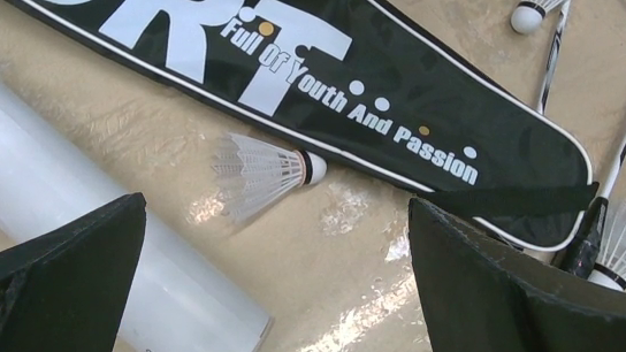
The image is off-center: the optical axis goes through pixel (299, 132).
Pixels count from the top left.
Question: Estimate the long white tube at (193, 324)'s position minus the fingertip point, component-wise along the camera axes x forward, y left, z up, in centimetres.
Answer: 9.9, 5.0, -8.2

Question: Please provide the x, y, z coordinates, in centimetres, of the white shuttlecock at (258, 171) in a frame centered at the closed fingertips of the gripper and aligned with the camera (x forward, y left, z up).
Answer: 14.6, 1.9, -0.1

